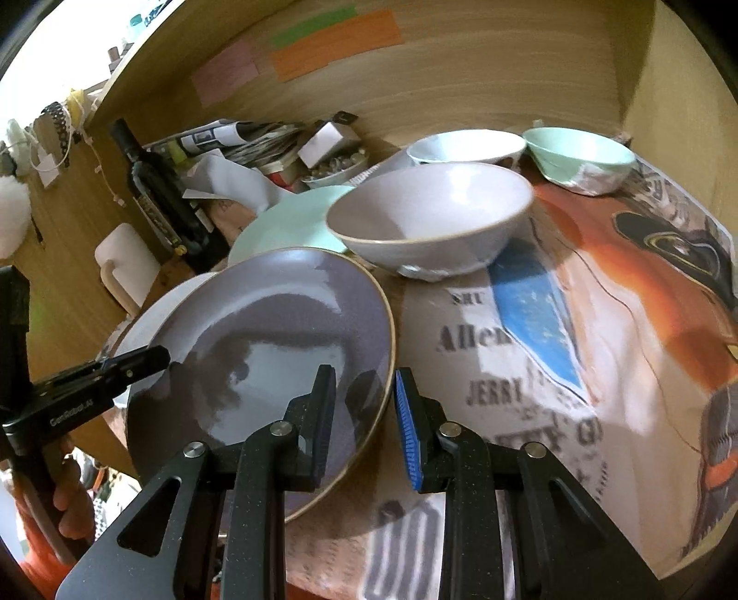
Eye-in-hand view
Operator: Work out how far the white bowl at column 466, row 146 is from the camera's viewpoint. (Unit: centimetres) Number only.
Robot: 32.9
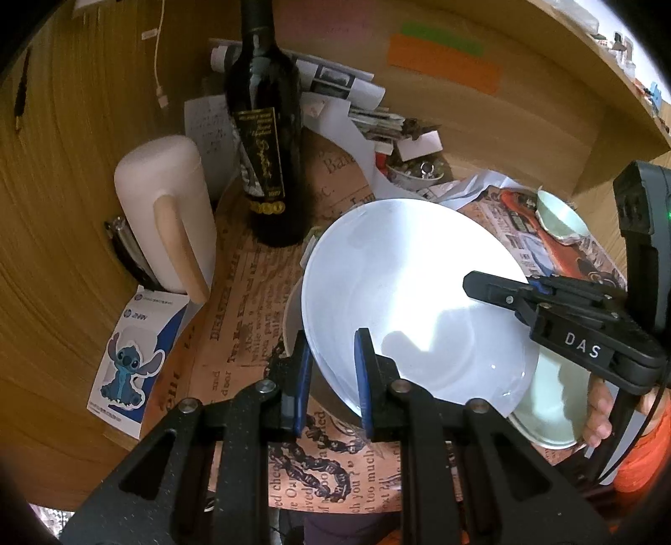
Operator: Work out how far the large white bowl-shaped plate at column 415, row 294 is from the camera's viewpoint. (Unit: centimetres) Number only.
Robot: 17.1
